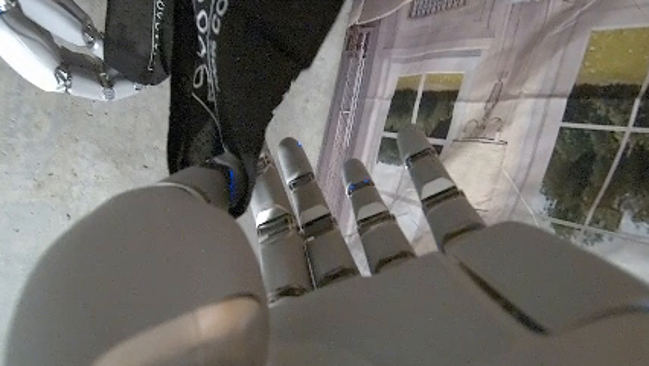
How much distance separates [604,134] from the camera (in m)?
0.49

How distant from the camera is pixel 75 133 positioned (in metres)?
0.69

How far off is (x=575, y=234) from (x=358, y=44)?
627mm

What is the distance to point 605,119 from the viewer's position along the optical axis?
1.619 feet

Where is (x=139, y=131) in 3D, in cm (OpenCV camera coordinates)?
(-43.7, -11.0, 76.5)

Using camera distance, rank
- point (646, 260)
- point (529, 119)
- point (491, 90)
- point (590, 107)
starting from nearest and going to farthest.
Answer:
point (646, 260), point (590, 107), point (529, 119), point (491, 90)

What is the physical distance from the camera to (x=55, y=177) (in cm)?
68.4

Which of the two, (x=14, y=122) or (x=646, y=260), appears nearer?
(x=646, y=260)

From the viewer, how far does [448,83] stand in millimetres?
709

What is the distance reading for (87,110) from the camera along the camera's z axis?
27.24 inches

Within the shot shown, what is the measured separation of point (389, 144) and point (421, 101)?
0.362ft

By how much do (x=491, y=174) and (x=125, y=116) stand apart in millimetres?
756

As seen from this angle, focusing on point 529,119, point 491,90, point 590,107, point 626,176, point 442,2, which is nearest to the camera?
point 626,176

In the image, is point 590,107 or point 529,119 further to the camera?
point 529,119

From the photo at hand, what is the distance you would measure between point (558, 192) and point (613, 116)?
0.11 meters

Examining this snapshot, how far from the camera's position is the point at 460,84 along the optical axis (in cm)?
68.8

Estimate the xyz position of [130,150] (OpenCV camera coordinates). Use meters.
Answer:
(-0.459, -0.070, 0.762)

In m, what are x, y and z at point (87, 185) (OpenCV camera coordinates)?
(-0.538, 0.005, 0.724)

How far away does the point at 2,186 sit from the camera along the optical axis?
2.070ft

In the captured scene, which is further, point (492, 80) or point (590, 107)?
point (492, 80)

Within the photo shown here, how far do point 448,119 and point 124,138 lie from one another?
27.82 inches

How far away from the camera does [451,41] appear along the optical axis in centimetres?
71.4

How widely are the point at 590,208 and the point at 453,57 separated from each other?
36.3cm
